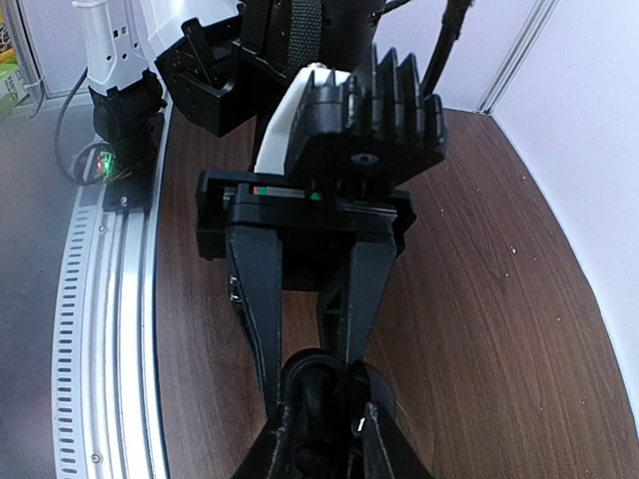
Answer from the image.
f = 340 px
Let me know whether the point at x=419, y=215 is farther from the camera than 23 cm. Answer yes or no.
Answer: yes
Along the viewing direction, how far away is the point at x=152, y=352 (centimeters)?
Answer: 31.6 cm
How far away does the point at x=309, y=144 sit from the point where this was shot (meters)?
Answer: 0.075 m
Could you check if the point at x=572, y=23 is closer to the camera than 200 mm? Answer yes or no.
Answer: no
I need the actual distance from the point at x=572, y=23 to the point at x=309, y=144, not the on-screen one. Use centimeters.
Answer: 77.9 cm
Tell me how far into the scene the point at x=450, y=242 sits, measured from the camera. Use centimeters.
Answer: 47.5 cm
